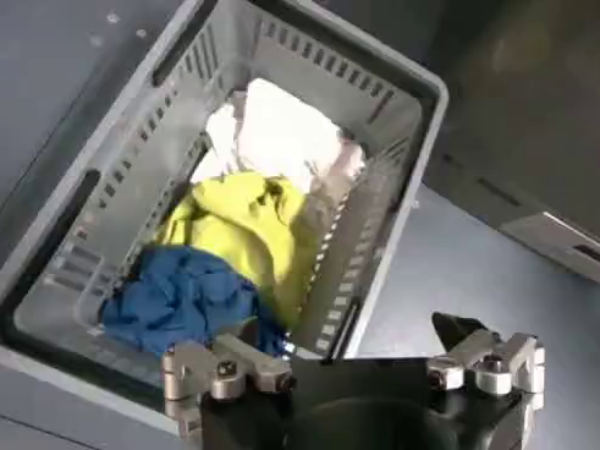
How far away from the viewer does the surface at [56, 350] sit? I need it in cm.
34.7
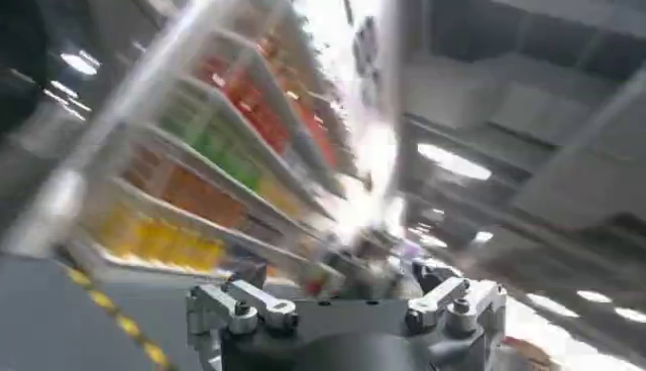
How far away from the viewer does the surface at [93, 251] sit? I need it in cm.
140.1
